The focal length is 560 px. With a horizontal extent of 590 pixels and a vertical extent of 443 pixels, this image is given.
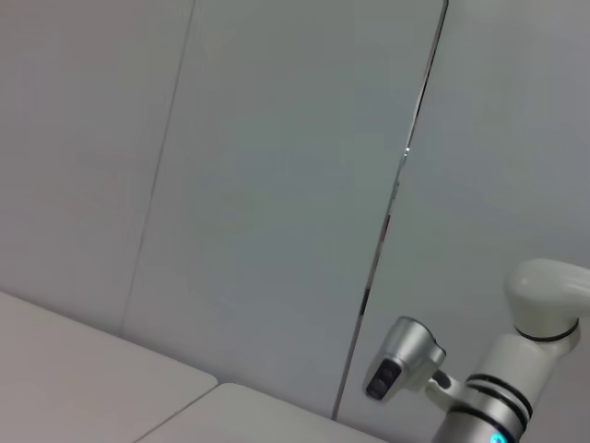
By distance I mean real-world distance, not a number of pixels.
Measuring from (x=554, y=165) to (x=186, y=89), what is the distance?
1.789 ft

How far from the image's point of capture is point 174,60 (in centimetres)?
89.0

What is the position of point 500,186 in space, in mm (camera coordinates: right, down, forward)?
(285, -51, 764)

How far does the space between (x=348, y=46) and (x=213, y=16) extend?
220 mm

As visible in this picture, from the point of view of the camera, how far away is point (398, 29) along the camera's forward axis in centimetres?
79.3

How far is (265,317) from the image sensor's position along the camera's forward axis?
0.86m

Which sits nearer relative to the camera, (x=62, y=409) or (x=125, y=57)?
(x=62, y=409)

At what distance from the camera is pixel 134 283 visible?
924mm

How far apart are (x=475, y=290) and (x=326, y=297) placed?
209 millimetres

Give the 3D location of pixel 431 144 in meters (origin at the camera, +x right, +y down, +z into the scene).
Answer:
(0.200, -0.112, 0.786)

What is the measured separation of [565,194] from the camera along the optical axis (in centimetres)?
74.3

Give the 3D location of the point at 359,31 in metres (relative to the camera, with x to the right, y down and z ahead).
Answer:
(0.102, -0.276, 0.808)

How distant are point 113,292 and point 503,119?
25.76 inches

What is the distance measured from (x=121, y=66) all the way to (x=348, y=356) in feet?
1.91

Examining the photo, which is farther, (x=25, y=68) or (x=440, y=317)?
(x=25, y=68)

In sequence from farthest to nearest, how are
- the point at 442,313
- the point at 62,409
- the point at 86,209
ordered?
the point at 86,209, the point at 442,313, the point at 62,409

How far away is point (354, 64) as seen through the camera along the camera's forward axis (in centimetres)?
81.2

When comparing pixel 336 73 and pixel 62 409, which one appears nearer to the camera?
pixel 62 409

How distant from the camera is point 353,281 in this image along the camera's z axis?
0.82 meters

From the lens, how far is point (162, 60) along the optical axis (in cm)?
89.5

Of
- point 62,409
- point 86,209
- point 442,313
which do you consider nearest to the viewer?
point 62,409

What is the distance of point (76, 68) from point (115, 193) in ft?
0.71

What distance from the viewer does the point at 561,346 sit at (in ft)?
1.56
